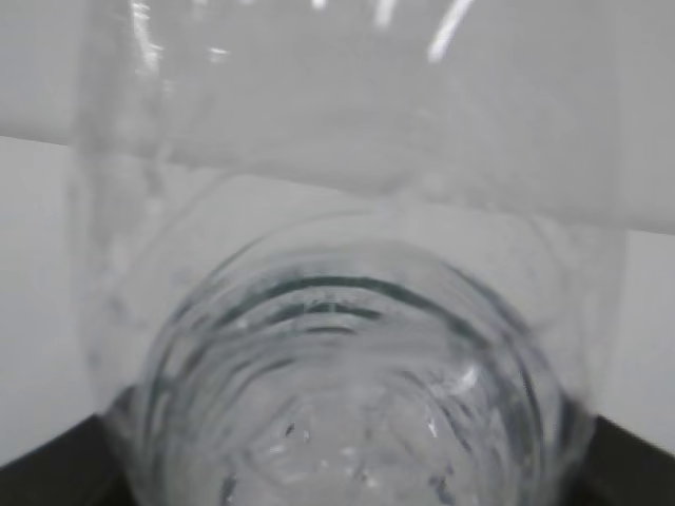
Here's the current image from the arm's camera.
**From the camera's point of view, is point x=44, y=233 or point x=97, y=335 farther away?**
point x=44, y=233

**From the camera's point of view, is point x=566, y=311 or point x=591, y=247 farther away?**
point x=591, y=247

**From the camera's point of view, is point x=441, y=63 or point x=81, y=387 farther away?**
point x=441, y=63

